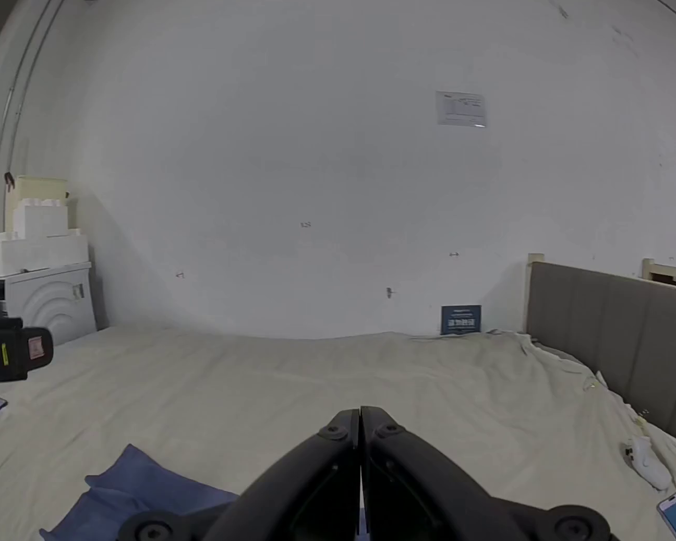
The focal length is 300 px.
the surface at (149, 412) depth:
56.7 centimeters
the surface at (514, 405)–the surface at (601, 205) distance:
115.5 centimeters
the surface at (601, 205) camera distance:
101.2 centimeters
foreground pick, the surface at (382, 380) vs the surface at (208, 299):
the surface at (382, 380)
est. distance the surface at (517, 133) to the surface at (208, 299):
157.0 centimeters
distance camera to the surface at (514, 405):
54.1 centimeters
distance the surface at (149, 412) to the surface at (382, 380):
60.9 centimeters
